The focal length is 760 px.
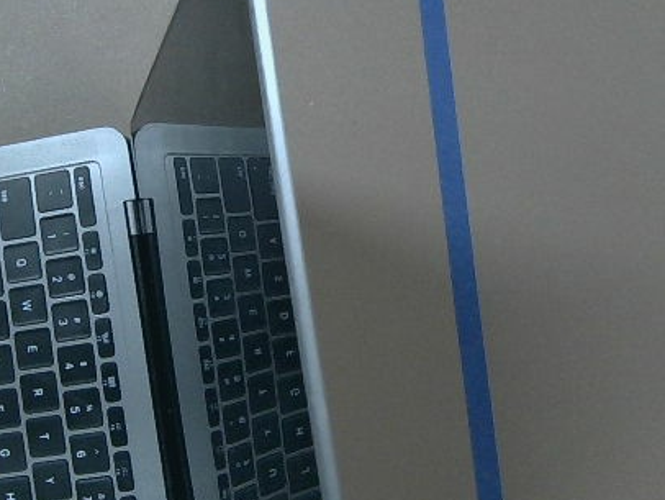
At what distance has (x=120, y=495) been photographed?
333 millimetres

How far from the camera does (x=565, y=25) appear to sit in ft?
1.055

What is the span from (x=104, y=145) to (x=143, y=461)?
0.140 m

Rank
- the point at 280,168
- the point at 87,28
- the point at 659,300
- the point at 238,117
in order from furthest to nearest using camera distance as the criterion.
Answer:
the point at 87,28 > the point at 659,300 > the point at 238,117 > the point at 280,168

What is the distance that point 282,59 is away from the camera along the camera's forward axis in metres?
0.333

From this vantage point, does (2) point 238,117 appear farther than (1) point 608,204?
No

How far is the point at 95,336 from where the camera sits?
0.333 metres

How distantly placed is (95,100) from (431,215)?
161 mm

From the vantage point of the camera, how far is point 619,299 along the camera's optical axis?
321 mm

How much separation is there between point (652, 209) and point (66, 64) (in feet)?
0.869

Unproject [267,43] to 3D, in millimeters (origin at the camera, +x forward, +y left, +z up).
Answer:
(133, 11, 37)

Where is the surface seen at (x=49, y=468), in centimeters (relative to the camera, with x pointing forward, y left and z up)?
(33.5, 12.5, -9.6)

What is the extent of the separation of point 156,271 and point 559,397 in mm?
178

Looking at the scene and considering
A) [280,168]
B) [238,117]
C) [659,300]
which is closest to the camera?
[280,168]

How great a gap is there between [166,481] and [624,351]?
201 millimetres

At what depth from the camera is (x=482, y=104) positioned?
12.79 inches

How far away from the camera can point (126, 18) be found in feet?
1.115

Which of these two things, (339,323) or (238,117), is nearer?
(238,117)

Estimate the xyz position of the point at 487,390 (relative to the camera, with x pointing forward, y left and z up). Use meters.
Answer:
(0.324, -0.064, -0.059)

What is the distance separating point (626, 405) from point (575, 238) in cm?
7.1

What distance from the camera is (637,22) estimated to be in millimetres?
319

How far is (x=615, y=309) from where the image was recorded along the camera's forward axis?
32.1 centimetres

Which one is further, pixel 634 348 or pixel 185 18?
pixel 634 348
